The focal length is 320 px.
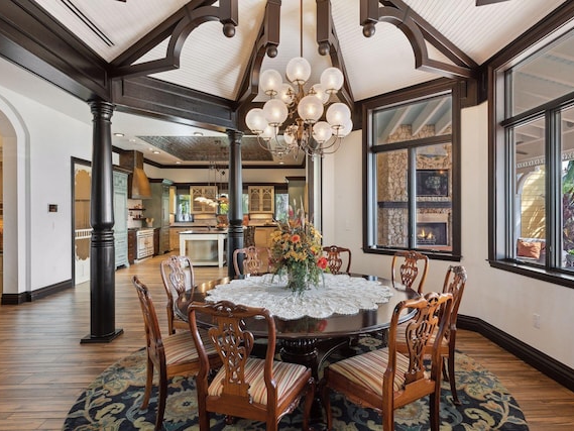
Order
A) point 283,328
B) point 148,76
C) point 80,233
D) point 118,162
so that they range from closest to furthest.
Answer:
point 283,328 < point 148,76 < point 80,233 < point 118,162

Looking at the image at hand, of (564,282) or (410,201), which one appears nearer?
(564,282)

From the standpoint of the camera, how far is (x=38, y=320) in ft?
13.6

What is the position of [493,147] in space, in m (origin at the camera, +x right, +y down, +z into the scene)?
(2.22, -0.72, 3.33)

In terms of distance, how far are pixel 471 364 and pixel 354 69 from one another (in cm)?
365

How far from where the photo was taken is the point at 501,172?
3336 mm

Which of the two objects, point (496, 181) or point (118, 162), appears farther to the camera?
point (118, 162)

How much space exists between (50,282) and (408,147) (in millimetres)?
6041

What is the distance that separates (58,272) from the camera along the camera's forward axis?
5.59 meters

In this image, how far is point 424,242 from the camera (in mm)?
4293

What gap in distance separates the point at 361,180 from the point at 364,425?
11.2ft

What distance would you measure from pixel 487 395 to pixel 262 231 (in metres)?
8.53

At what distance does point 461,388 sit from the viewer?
2.40 meters

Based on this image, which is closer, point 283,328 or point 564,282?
point 283,328

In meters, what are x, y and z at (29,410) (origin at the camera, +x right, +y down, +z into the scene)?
(-1.80, 1.37, 2.30)

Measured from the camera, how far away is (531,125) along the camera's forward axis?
308 centimetres

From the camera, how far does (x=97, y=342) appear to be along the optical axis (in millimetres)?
3413

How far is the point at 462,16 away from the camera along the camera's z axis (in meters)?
2.98

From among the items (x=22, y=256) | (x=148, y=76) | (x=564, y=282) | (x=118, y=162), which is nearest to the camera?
(x=564, y=282)

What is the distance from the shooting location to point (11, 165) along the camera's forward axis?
4871 millimetres

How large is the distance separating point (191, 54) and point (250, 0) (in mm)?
986

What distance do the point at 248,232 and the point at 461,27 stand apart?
8.33 meters

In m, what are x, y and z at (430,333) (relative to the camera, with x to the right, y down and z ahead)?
(0.75, 0.62, 1.64)
